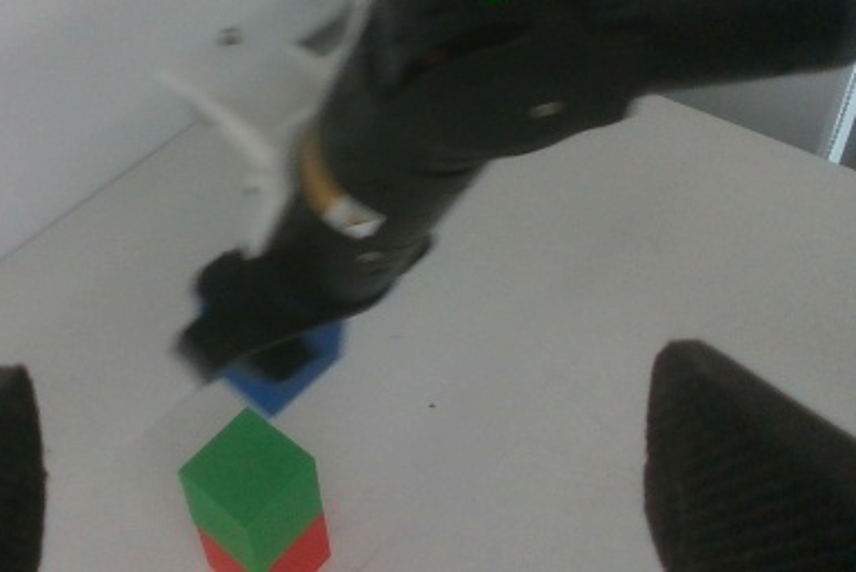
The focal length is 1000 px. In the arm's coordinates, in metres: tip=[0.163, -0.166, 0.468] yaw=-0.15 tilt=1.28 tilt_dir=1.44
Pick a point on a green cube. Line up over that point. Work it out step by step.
Green cube: at (252, 475)
Going straight down, the gripper lands: below the image
Offset right in the image ~ -0.075 m
Offset up in the image ~ 0.223 m
Image right, in the arm's axes = (cos(yaw), sin(yaw)) = (cos(-0.15), sin(-0.15)) = (0.989, -0.149)
Image up, in the arm's axes = (-sin(yaw), cos(yaw)) = (0.149, 0.989)
Move = offset right * image right + offset up * image up = -0.075 * (0.989, -0.149) + 0.223 * (0.149, 0.989) = (-0.041, 0.232) m
Target = tip + move = (0.163, -0.166) + (-0.041, 0.232) = (0.122, 0.066) m
Length of the move = sqrt((-0.041)**2 + 0.232**2) = 0.236 m
Already lined up (within 0.02 m)? 0.236 >= 0.02, so no
